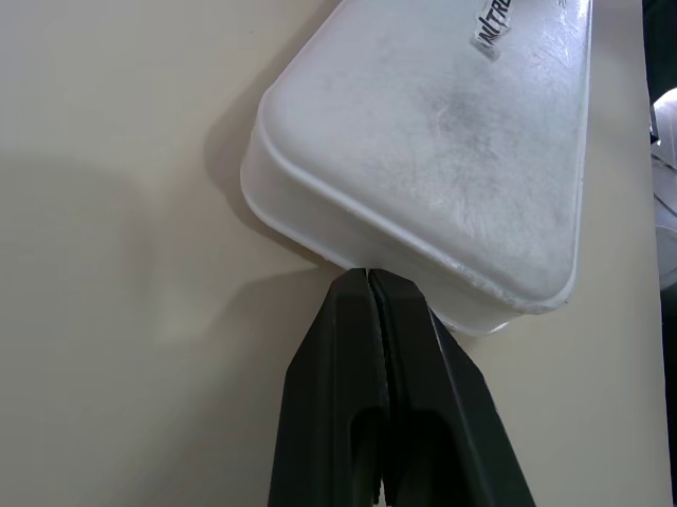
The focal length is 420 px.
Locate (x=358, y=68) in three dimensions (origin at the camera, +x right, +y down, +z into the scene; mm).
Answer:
(5, -44, 97)

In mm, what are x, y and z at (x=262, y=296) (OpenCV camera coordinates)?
(-17, 9, 96)

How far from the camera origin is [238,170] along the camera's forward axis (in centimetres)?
10.6

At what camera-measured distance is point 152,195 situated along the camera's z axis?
95mm

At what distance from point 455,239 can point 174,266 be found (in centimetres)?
6.0

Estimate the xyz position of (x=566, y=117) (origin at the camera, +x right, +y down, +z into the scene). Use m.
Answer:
(0.067, -0.040, 0.121)

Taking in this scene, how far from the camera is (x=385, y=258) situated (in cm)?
9.3

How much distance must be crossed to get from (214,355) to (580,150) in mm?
111

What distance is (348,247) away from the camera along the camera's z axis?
9.5 centimetres

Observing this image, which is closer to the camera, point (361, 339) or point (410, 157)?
point (361, 339)

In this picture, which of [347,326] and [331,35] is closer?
[347,326]

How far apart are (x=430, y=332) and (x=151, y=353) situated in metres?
0.05

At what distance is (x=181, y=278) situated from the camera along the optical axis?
0.09 meters

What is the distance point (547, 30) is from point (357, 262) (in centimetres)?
11.0

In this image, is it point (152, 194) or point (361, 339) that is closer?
point (361, 339)

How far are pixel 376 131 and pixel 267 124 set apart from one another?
0.076 feet

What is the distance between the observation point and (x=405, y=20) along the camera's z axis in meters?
0.11

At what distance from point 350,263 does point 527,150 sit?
2.15 inches

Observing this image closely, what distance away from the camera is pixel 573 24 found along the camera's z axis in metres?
0.15

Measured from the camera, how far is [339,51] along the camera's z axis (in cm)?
9.7

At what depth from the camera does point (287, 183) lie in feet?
0.28
